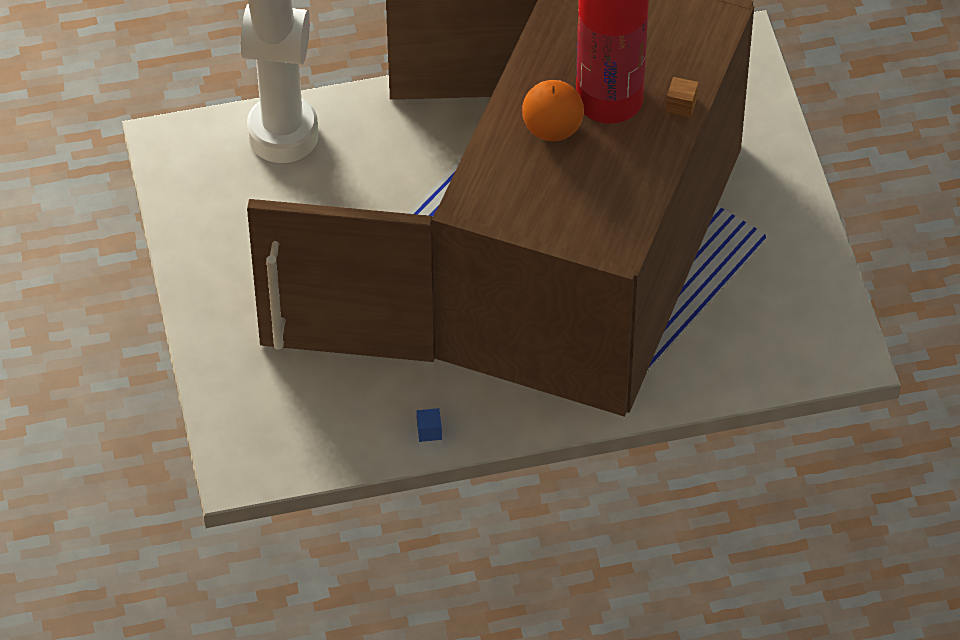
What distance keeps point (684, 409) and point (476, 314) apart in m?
0.268

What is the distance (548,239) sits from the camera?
3762mm

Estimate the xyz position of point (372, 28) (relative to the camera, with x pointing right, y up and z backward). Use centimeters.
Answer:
(-16.7, 45.2, -536.8)

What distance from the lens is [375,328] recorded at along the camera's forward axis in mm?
3944

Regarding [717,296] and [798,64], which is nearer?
[717,296]

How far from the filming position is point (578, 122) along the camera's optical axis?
3.812 meters

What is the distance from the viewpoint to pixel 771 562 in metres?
4.799

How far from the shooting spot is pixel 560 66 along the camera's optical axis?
390.4cm

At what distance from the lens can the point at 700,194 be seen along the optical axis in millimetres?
3977

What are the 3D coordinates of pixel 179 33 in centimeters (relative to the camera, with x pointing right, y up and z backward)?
(-46.6, 44.4, -536.4)

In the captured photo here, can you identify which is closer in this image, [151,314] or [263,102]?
[263,102]

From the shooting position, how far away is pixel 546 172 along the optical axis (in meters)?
3.816

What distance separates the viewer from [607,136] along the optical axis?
12.615 feet

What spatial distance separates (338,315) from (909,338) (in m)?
1.342

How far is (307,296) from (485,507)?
1.008 meters

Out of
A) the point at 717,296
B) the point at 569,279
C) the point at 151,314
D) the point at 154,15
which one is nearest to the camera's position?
the point at 569,279

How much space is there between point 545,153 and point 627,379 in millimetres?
274
